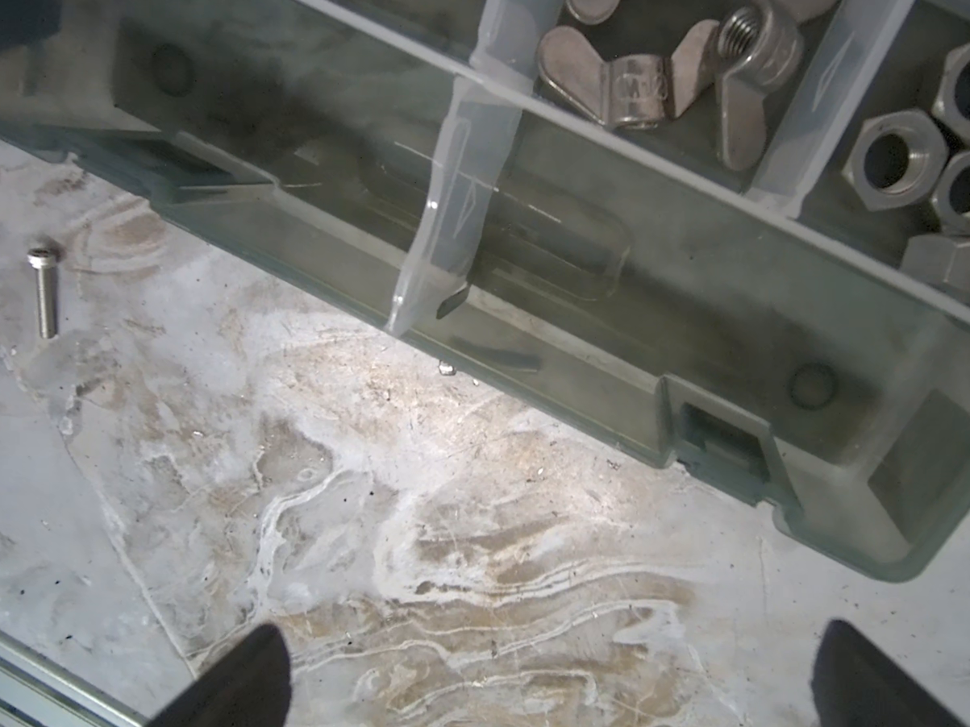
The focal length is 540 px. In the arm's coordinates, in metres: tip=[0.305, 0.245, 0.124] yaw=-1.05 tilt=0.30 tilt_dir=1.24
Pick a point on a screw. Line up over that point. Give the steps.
Screw: at (41, 257)
Going straight down, the gripper lands at: (607, 418)
Error right in the picture ~ -0.224 m
Error up in the picture ~ 0.052 m
Picture right, in the arm's axes = (cos(yaw), sin(yaw)) = (cos(-1.05), sin(-1.05)) = (0.498, -0.867)
Picture up, in the arm's axes = (-sin(yaw), cos(yaw)) = (0.867, 0.498)
Move = error right * picture right + error up * picture up = -0.224 * (0.498, -0.867) + 0.052 * (0.867, 0.498) = (-0.066, 0.220) m
New position = tip + move = (0.305, 0.245) + (-0.066, 0.220) = (0.239, 0.465) m
Distance to move = sqrt((-0.066)**2 + 0.220**2) = 0.230 m
Lined up before moving (within 0.02 m)? 0.230 >= 0.02, so no
